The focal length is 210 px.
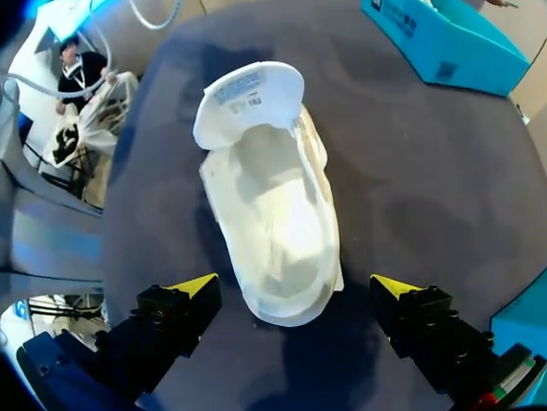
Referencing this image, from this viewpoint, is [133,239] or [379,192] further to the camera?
[133,239]

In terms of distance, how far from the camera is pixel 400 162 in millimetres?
227

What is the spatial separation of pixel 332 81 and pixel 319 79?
21 mm

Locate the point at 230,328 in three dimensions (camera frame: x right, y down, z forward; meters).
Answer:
(-0.056, 0.149, 0.219)

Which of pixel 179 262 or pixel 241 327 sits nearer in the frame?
pixel 241 327

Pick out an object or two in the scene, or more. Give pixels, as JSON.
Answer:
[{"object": "shoe", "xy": [271, 216]}, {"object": "teal box", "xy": [439, 30]}]

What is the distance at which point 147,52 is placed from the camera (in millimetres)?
1372

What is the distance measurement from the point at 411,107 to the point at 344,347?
34.8cm

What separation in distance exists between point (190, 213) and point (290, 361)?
22.7 centimetres

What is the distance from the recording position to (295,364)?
0.633ft

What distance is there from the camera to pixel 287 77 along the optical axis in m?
0.109

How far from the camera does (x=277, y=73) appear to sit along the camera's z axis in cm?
10.6

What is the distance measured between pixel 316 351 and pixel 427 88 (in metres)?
0.437

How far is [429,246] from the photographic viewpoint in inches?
7.62

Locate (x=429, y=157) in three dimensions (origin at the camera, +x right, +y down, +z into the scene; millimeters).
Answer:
(210, -66, 219)

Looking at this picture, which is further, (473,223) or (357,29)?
(357,29)

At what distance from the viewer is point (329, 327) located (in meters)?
0.198

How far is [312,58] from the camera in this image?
30.6 centimetres
